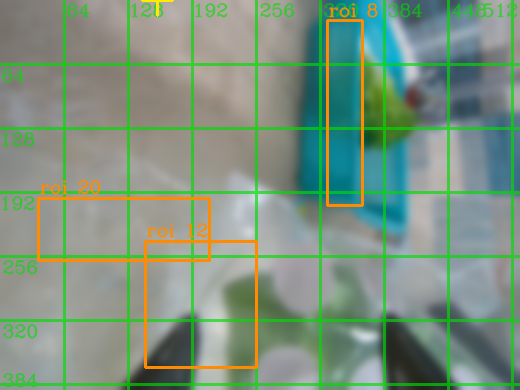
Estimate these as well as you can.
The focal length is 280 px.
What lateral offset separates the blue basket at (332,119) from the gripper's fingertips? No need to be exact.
Probably 58 mm to the right.
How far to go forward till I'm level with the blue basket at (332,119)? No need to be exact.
Roughly 311 mm ahead of the tips.
